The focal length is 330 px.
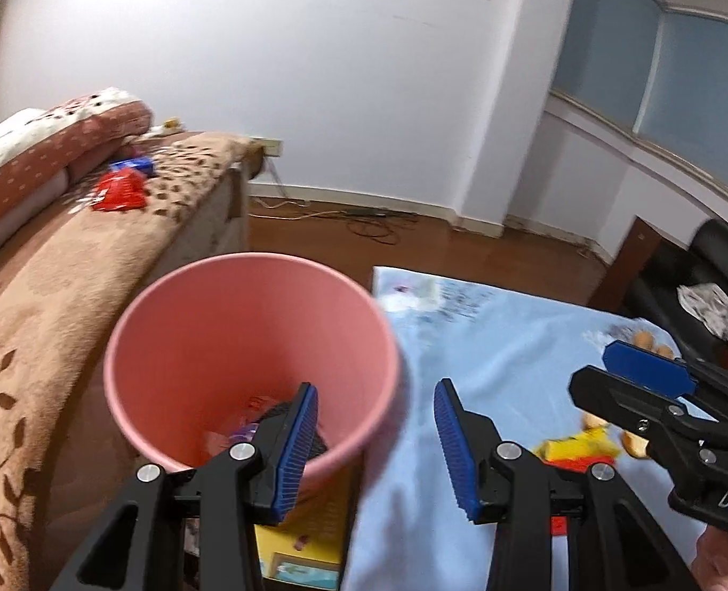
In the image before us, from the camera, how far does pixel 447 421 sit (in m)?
0.097

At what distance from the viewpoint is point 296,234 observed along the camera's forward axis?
1420mm

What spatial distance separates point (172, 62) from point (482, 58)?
5.156 feet

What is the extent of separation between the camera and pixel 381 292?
0.349 m

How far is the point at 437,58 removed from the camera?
4.171 feet

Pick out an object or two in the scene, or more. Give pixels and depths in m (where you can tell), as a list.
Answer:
- pink bin (251, 358): 0.362 m
- red packet (121, 193): 0.372 m
- bed (44, 294)
- yellow box (302, 545): 0.291 m
- blue cloth (508, 338): 0.331 m

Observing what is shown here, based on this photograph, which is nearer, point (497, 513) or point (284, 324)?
point (497, 513)

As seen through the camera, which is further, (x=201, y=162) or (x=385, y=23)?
(x=385, y=23)

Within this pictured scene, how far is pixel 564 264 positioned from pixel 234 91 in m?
2.117

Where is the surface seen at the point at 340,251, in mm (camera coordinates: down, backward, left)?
(-185, -1365, 98)

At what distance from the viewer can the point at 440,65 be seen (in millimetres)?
1294

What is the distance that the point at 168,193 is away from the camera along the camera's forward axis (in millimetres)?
452

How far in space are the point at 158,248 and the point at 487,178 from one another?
161.1 cm

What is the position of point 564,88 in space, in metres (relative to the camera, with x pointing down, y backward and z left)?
(-1.244, -1.387, -1.167)

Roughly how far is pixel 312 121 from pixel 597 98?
1.765 metres

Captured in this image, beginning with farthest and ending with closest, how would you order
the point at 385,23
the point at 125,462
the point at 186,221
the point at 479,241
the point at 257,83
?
the point at 479,241, the point at 257,83, the point at 385,23, the point at 186,221, the point at 125,462

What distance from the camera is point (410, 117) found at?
147.3 cm

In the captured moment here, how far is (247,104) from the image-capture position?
1.359m
